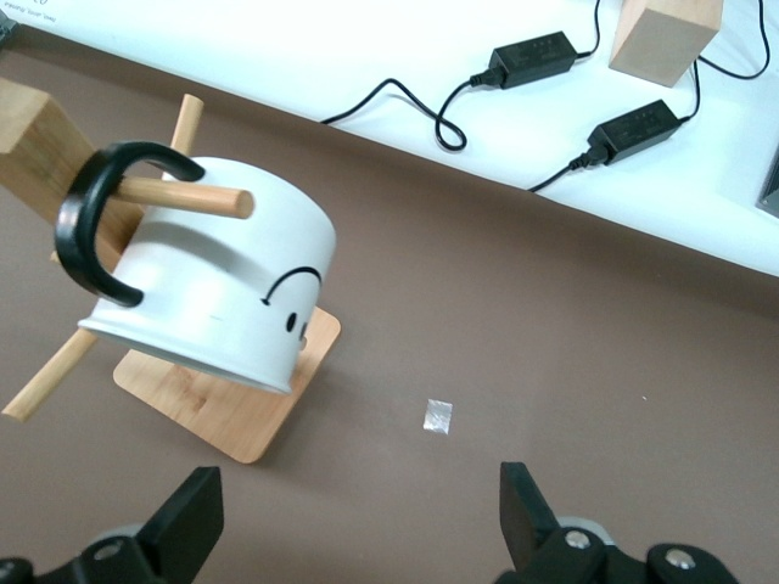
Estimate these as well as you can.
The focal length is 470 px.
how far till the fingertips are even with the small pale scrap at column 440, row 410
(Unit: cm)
29.0 cm
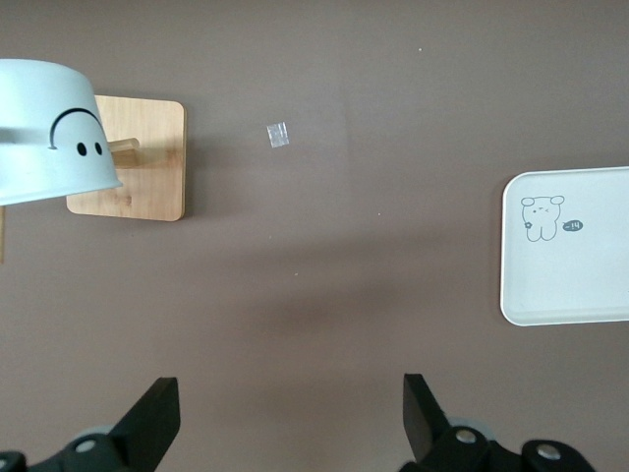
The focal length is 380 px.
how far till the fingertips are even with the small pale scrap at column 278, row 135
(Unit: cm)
36.7 cm
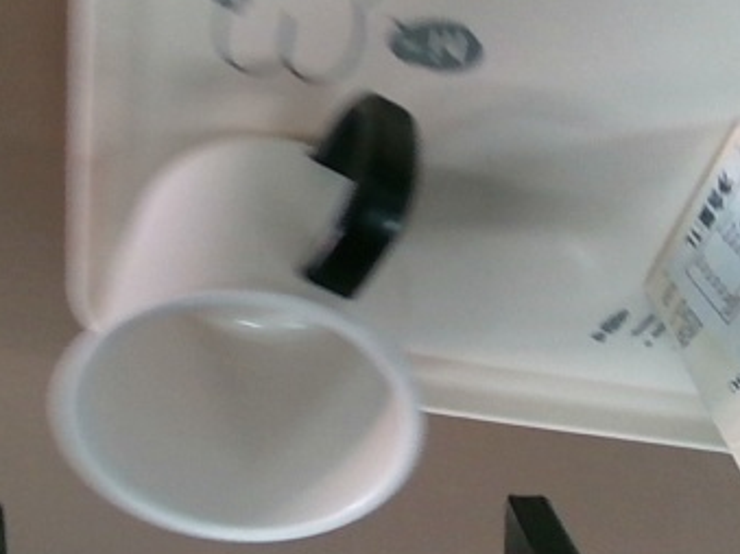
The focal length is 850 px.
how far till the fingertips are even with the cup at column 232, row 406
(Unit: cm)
12.2 cm
